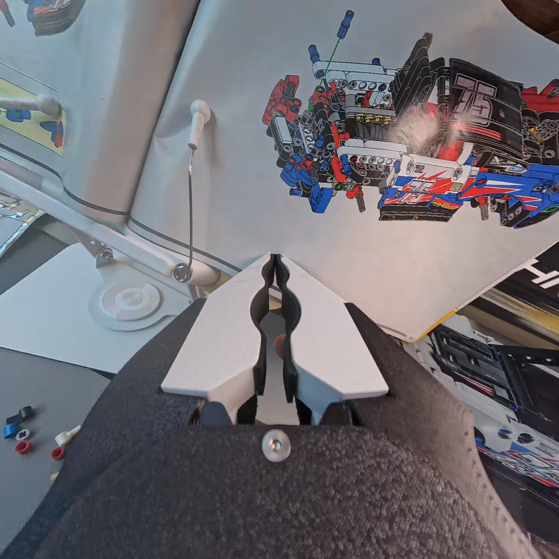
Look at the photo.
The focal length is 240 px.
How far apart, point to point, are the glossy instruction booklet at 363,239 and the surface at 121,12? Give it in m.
0.161 m

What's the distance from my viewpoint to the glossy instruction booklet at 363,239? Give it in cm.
13.9 cm

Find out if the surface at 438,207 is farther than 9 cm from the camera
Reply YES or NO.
YES

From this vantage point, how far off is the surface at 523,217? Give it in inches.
5.3 in

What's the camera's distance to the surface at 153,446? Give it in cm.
5.0 cm

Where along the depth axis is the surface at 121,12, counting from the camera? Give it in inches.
4.3 in

